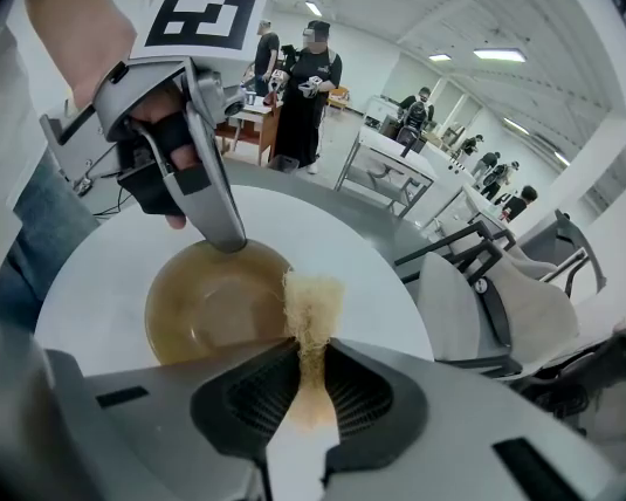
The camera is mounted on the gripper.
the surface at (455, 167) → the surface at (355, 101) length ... 319.7 centimeters.
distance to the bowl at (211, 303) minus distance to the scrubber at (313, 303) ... 4.4 centimeters.
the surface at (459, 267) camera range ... 69.2 centimeters.
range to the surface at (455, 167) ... 291.1 centimeters.
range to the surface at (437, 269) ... 59.9 centimeters.
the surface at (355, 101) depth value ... 395.8 centimeters.
